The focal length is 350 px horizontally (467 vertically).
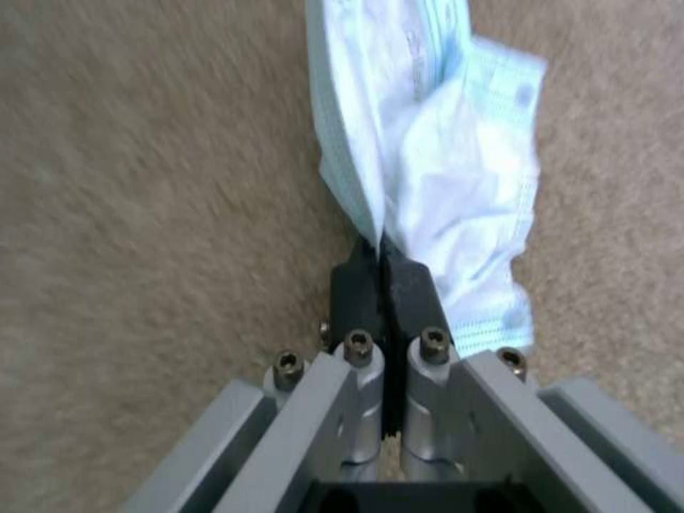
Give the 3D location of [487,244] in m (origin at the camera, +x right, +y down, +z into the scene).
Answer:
(0.054, -0.002, 0.129)

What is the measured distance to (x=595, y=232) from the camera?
0.470 feet

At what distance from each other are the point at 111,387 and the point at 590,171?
0.187m

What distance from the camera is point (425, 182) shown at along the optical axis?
120 mm

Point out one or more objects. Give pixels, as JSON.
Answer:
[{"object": "carpet floor", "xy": [143, 178]}]

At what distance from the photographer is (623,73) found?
0.164 metres

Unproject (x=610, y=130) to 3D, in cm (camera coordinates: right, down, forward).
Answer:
(12.1, -4.1, 15.5)

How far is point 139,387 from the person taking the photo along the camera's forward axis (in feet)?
0.317

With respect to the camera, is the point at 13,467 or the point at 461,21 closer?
the point at 13,467

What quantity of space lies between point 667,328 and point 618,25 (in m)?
0.111

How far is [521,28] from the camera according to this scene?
15.3 centimetres

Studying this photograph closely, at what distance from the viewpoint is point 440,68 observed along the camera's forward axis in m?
0.131

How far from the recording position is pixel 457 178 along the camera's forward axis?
125 millimetres

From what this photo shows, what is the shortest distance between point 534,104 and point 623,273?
0.065m

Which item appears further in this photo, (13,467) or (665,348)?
(665,348)

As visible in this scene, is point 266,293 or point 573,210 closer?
point 266,293

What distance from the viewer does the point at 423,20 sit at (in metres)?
0.128

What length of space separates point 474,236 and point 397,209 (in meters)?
0.031
